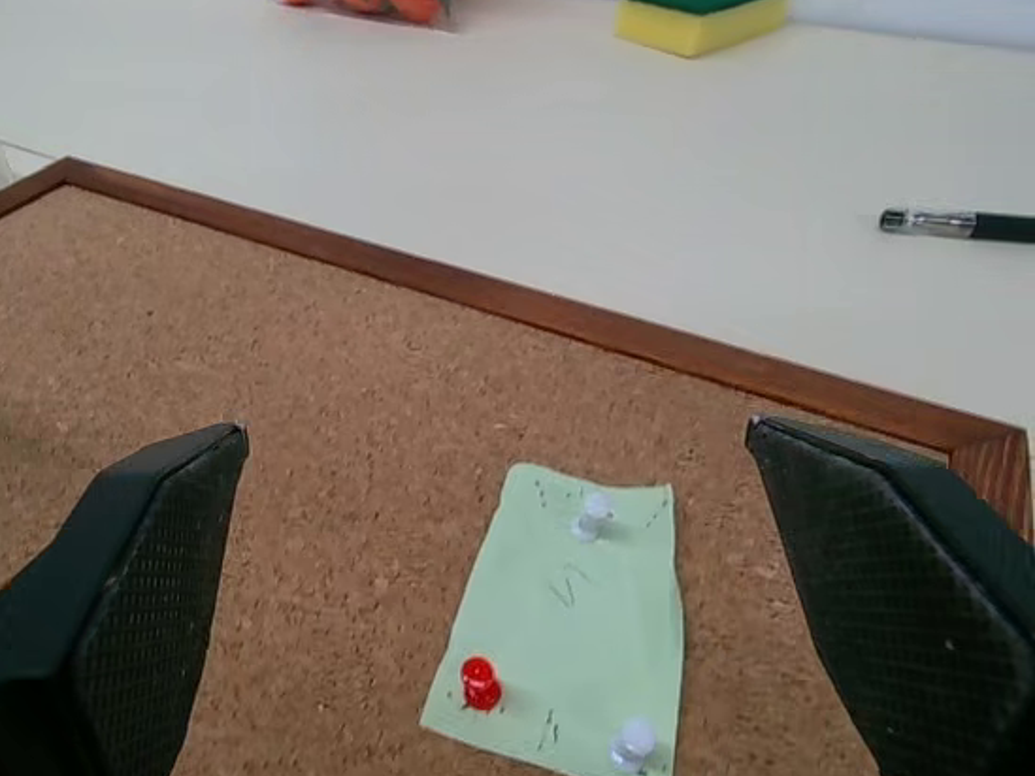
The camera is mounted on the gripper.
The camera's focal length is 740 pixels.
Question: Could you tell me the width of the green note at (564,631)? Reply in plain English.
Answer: Roughly 49 mm.

